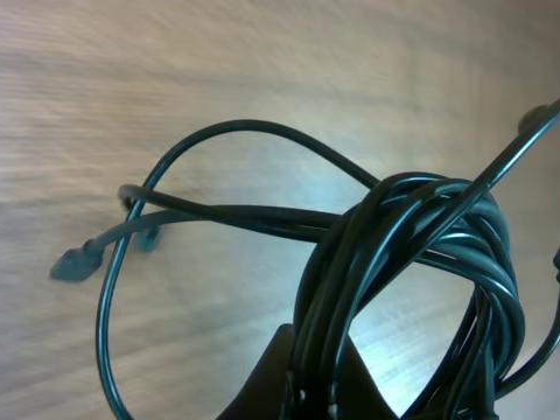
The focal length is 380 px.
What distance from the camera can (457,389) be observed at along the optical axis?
10.5 centimetres

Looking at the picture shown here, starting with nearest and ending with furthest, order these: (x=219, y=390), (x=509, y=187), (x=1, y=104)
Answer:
1. (x=1, y=104)
2. (x=219, y=390)
3. (x=509, y=187)

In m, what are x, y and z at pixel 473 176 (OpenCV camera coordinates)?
(0.183, -0.032, 0.342)

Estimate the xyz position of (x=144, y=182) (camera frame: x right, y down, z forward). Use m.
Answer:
(-0.064, -0.013, 0.186)

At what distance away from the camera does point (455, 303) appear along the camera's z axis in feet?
1.105

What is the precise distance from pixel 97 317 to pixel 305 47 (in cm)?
18.6

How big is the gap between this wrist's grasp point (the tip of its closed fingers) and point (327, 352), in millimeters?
22

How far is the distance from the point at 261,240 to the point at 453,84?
22.5cm

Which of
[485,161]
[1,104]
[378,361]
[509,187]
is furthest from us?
[509,187]

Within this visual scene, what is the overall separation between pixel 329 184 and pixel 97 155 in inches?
5.33

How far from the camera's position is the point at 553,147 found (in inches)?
17.08

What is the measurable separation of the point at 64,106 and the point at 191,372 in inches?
5.63

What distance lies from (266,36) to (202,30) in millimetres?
38

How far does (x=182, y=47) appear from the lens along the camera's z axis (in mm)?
194

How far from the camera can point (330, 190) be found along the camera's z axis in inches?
9.83

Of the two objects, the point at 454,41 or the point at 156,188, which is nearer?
the point at 156,188

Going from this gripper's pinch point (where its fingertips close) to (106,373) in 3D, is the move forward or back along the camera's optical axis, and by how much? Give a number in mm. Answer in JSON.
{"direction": "forward", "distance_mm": 85}

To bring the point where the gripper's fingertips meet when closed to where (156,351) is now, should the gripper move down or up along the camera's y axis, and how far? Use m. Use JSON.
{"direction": "down", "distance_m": 0.037}

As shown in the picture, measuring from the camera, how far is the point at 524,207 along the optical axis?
1.318 feet

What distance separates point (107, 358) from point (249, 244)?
0.088 m

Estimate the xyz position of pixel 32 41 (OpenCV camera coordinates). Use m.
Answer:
(-0.100, -0.069, 0.162)

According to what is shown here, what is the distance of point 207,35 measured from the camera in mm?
200

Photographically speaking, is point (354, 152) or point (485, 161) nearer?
point (354, 152)

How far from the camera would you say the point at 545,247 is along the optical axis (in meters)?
0.437

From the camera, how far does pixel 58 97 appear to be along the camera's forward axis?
0.168 metres

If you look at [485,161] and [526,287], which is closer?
[485,161]

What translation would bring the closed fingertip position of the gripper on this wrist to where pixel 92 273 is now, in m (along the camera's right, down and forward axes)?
(-0.092, -0.005, 0.084)
